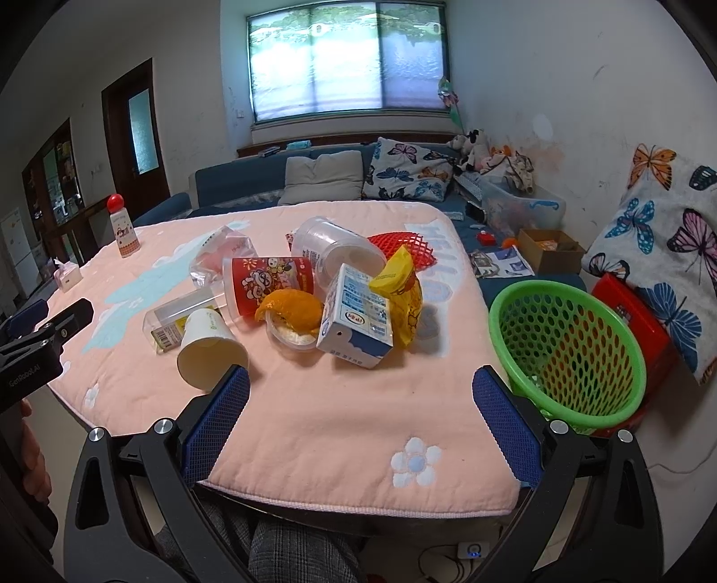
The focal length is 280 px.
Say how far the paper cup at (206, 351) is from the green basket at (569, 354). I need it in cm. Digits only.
55.8

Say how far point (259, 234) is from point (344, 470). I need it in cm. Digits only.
54.4

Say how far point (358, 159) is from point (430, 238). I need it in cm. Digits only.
160.3

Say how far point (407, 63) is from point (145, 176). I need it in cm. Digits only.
303.0

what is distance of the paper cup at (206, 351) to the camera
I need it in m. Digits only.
0.231

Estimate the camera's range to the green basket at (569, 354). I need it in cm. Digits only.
39.0

